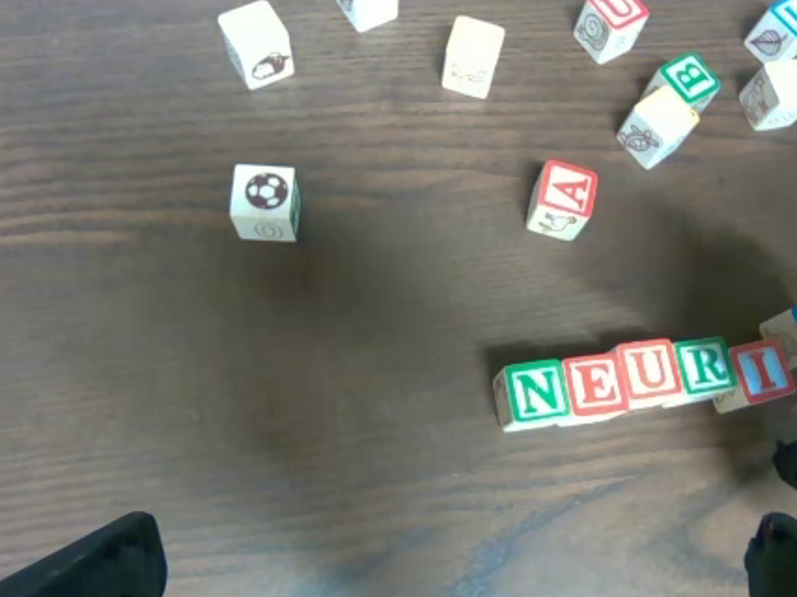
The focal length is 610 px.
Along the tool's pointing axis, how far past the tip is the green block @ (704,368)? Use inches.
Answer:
7.9 in
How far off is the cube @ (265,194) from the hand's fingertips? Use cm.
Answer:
25.5 cm
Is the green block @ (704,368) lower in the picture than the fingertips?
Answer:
no
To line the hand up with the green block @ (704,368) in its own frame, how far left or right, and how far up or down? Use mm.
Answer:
130 mm to the right, 80 mm down
